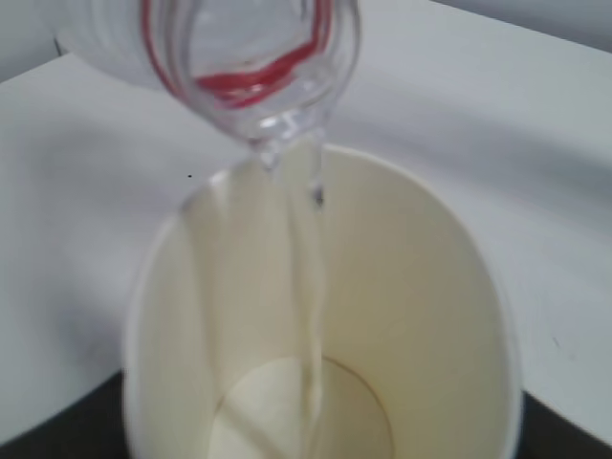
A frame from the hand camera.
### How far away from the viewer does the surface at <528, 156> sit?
roughly 419 millimetres

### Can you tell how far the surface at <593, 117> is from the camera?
roughly 481 millimetres

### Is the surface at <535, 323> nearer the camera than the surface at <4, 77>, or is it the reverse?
the surface at <535, 323>

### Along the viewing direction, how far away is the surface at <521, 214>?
roughly 358 millimetres

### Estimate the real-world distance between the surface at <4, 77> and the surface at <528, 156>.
roughly 479 millimetres

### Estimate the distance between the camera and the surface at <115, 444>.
roughly 66 millimetres

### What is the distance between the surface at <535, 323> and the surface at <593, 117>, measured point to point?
roughly 298 millimetres

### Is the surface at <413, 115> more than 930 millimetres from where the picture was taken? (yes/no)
no

